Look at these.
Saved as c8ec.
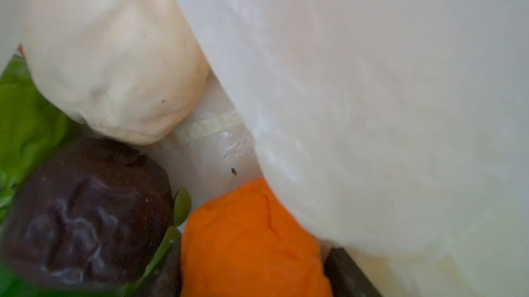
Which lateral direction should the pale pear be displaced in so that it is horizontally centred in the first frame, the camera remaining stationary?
right
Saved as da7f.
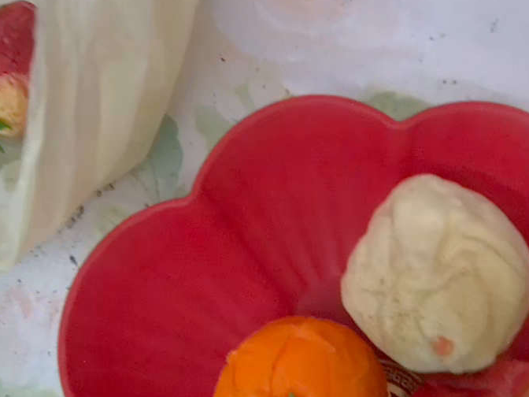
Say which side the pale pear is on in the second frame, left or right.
right
